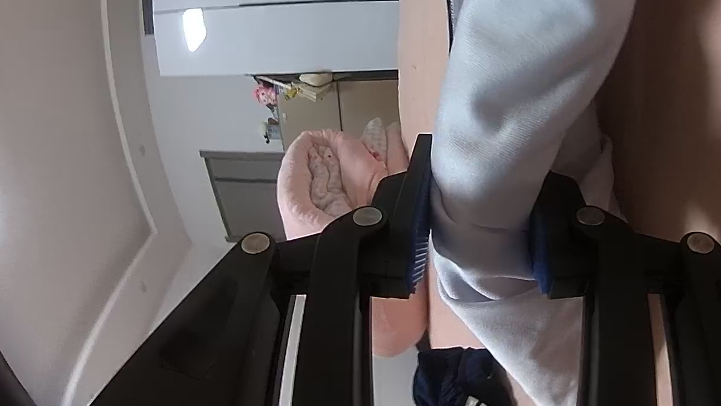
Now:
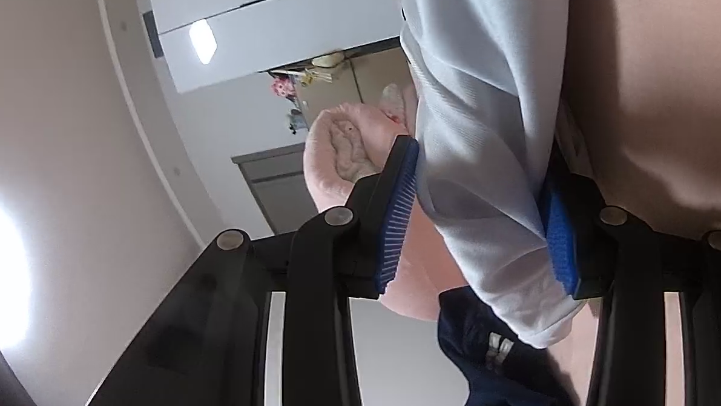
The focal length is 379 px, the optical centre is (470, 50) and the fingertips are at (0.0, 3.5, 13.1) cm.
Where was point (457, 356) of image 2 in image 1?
out of view
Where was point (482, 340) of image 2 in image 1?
[459, 403]
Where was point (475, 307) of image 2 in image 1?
[455, 369]
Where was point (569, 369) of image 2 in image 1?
out of view
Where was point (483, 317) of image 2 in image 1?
[462, 382]
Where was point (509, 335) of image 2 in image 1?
[487, 398]
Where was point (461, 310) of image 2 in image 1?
[440, 369]
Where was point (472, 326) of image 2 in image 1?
[450, 389]
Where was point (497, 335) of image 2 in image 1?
[474, 399]
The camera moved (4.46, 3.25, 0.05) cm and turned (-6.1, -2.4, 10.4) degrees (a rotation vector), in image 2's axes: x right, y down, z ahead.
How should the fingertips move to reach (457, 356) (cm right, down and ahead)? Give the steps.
Same point in image 1: out of view, so can't triangulate
Depth ≈ 25.2 cm
Right of the camera ≈ -1.1 cm
Down from the camera ≈ 26.8 cm
From the fingertips = (right, down, depth) - fingertips = (-1.1, 26.8, 25.2) - (0.0, 3.5, 13.1) = (-1.1, 23.3, 12.1) cm
Is that point where the fingertips would close? no
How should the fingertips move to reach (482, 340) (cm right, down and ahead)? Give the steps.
Same point in image 1: (459, 403)
Lens distortion: too large to triangulate
Depth ≈ 25.7 cm
Right of the camera ≈ 1.0 cm
Down from the camera ≈ 25.2 cm
From the fingertips = (right, down, depth) - fingertips = (1.0, 25.2, 25.7) - (0.0, 3.5, 13.1) = (1.0, 21.7, 12.6) cm
Is that point where the fingertips would close? no
